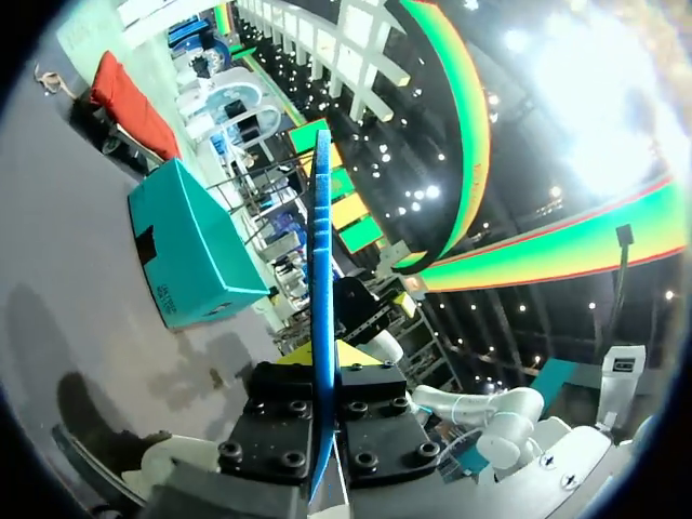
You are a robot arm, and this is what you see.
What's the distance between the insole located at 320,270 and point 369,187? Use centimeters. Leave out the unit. 759
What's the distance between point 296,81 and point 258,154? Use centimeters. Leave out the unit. 335
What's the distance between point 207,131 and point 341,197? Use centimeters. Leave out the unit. 459
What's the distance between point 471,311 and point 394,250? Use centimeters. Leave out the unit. 311
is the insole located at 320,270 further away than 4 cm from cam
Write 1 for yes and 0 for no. 1
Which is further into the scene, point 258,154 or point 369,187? point 369,187
